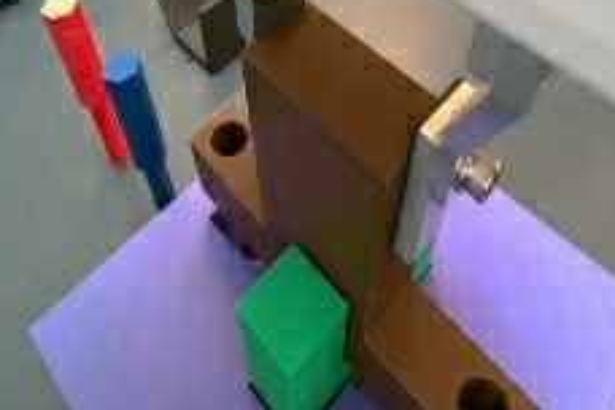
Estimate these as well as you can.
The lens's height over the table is 24.3 cm.
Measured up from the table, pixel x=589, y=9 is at 21.2 cm.
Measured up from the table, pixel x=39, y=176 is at 0.0 cm.
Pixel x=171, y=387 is 5.4 cm above the table.
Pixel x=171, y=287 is 5.4 cm above the table.
